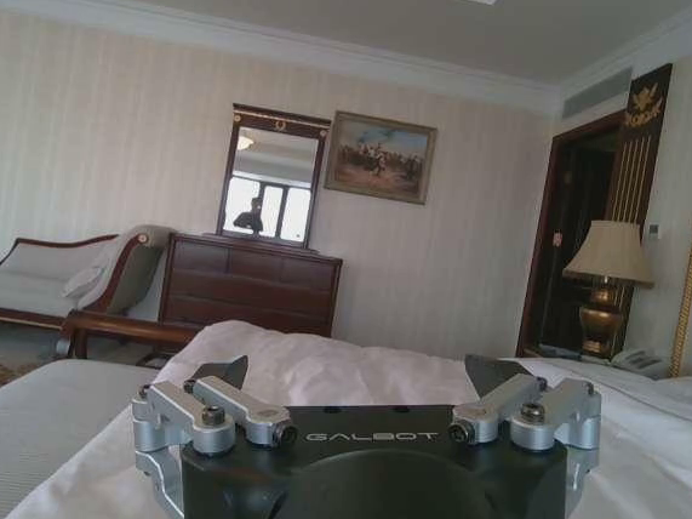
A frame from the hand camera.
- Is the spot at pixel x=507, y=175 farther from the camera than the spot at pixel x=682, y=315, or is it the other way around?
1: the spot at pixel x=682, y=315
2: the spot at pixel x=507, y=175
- 2
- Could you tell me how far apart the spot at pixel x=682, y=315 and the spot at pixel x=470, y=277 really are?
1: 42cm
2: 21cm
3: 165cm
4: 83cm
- 3
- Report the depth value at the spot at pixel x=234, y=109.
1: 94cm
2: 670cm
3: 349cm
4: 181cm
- 3
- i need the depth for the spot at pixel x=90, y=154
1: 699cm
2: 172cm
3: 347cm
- 3
